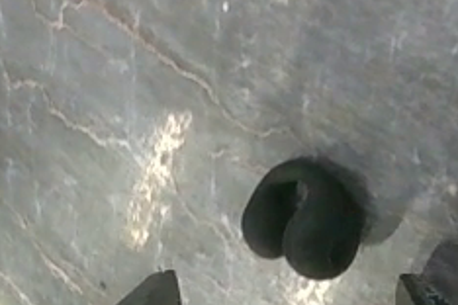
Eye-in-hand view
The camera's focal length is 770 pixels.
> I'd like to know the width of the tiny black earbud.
~0.024 meters
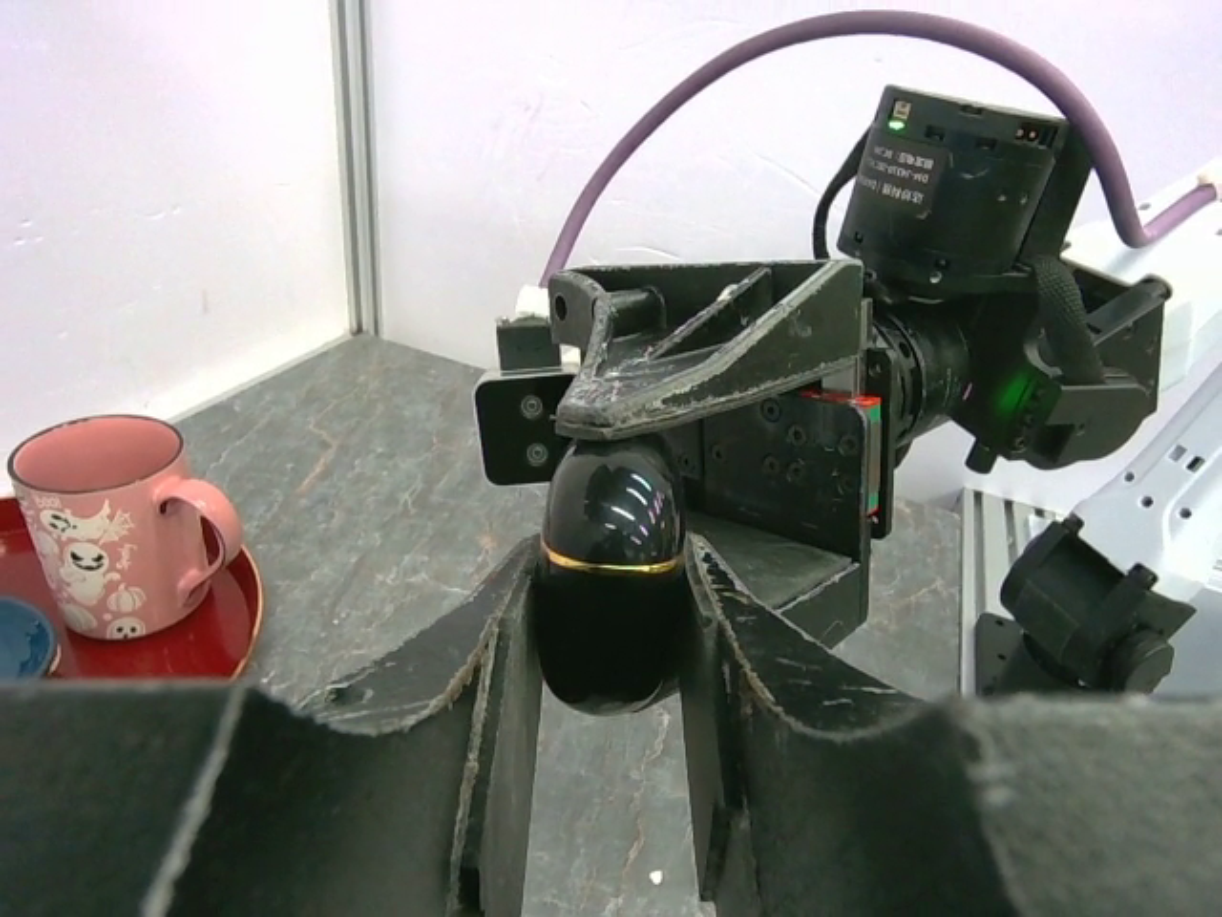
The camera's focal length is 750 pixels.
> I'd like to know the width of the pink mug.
~0.106 meters
